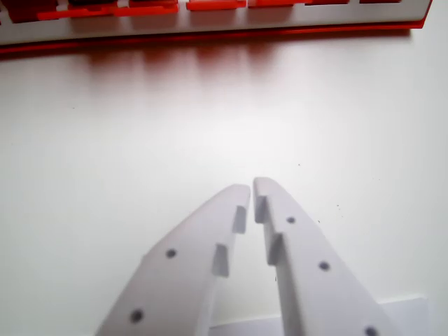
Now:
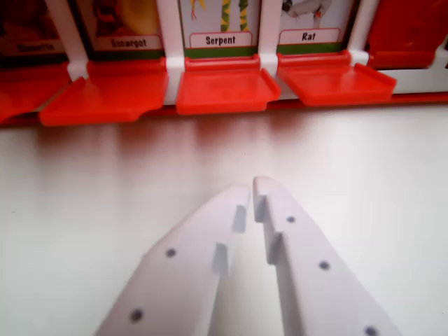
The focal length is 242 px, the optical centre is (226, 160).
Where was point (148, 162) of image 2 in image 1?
[164, 78]
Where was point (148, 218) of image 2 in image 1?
[166, 116]
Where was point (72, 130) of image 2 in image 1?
[112, 58]
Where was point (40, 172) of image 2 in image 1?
[90, 86]
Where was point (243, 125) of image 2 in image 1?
[230, 52]
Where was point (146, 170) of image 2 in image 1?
[163, 84]
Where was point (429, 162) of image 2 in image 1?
[365, 75]
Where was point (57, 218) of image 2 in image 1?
[103, 116]
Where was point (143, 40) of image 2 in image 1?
out of view
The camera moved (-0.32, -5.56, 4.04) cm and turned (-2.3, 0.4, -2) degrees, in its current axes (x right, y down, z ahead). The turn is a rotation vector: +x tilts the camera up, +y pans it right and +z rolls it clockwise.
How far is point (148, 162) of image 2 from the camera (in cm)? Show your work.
Same point in image 1: (164, 78)
Lens distortion: small
Corrected for the turn = (164, 78) rotated by (2.3, -0.4, 2) degrees = (164, 65)
Parallax in y = 65 − 162 = -97 px
Pixels from centre = 65 − 160 = -95 px
Depth = (focal length × move down − pixels from centre × move ahead) ÷ parallax = (242 × (-5.56) − (-95) × 4.04) ÷ (-97) = (-1345.52 − (-383.8)) ÷ (-97) = -961.72 ÷ (-97) = 9.9 cm
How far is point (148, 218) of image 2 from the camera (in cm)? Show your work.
Same point in image 1: (166, 116)
Lens distortion: small
Corrected for the turn = (166, 116) rotated by (2.3, -0.4, 2) degrees = (165, 104)
Parallax in y = 104 − 218 = -114 px
Pixels from centre = 104 − 160 = -56 px
Depth = (focal length × move down − pixels from centre × move ahead) ÷ parallax = (242 × (-5.56) − (-56) × 4.04) ÷ (-114) = (-1345.52 − (-226.24)) ÷ (-114) = -1119.28 ÷ (-114) = 9.8 cm
